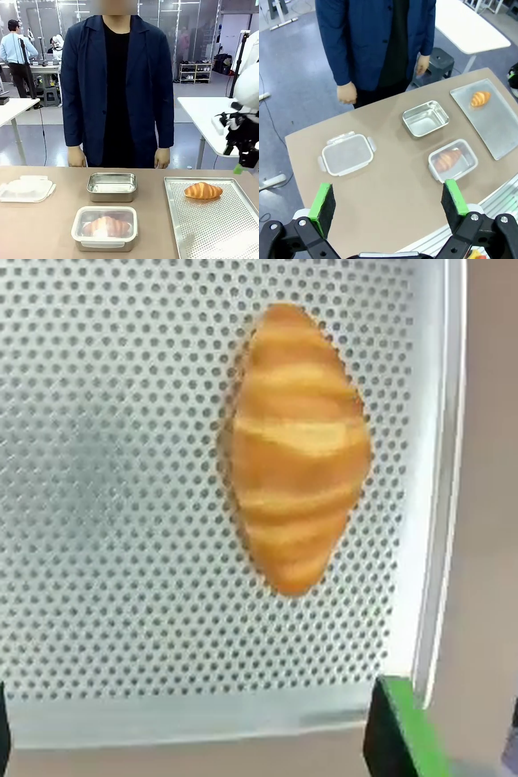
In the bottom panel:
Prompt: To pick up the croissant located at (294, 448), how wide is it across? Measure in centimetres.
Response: 7.2 cm

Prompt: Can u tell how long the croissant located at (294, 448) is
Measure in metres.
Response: 0.130 m

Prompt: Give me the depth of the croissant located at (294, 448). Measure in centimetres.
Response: 28.9 cm

